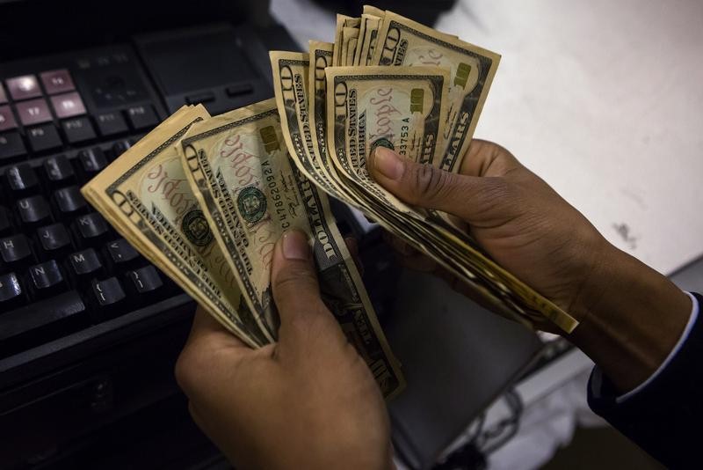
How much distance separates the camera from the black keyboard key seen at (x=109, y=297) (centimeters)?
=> ~35.2 cm
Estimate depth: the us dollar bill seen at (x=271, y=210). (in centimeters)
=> ~36.9 cm
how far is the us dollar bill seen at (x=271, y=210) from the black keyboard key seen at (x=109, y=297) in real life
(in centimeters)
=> ~8.3 cm
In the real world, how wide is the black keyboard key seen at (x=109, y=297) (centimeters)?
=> ~1.7 cm
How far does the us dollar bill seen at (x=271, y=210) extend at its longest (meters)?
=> ~0.152 m
